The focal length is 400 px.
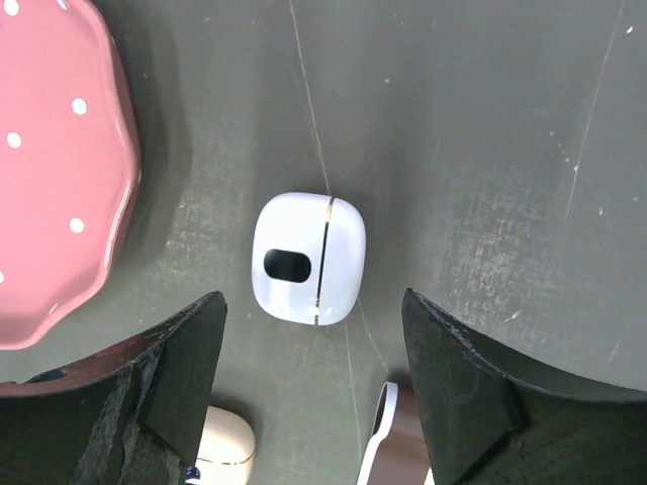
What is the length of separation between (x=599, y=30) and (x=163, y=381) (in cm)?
18.3

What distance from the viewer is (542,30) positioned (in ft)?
0.474

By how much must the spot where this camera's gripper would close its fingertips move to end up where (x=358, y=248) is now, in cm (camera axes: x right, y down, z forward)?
(1.7, -1.9, 0.3)

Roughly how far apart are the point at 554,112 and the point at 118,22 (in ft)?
0.582

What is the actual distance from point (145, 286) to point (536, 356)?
183 mm

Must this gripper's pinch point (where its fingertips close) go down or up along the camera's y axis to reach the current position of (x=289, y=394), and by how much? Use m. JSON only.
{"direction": "down", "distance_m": 0.053}

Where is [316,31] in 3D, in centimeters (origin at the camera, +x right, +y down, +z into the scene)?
(-0.2, -8.3, 15.3)

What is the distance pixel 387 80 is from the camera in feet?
0.507

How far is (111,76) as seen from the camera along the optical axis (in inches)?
5.64

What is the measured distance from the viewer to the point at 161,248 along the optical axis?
0.183 meters

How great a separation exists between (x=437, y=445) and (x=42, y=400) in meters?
0.091

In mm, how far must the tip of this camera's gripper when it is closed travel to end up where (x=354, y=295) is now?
19

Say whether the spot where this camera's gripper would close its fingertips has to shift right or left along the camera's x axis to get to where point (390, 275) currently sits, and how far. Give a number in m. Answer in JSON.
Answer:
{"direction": "right", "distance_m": 0.033}

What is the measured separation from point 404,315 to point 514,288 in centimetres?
5.9

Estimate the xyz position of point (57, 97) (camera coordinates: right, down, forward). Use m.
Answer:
(-0.110, -0.061, 0.162)

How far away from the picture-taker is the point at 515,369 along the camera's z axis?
0.260 ft

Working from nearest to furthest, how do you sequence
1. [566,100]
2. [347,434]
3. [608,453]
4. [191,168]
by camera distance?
[608,453] → [566,100] → [191,168] → [347,434]

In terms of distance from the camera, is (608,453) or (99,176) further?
(99,176)

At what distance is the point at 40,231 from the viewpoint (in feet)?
0.582

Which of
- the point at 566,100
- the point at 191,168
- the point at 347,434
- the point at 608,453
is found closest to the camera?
the point at 608,453

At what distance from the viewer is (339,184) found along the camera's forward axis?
16.6cm

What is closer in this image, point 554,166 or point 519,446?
point 519,446

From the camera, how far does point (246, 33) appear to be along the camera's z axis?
6.15 inches

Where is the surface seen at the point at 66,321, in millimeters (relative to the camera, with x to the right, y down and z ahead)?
(-131, 39, 199)

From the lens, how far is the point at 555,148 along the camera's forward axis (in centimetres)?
15.3

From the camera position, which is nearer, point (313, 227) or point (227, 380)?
point (313, 227)

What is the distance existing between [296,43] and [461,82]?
0.066 m
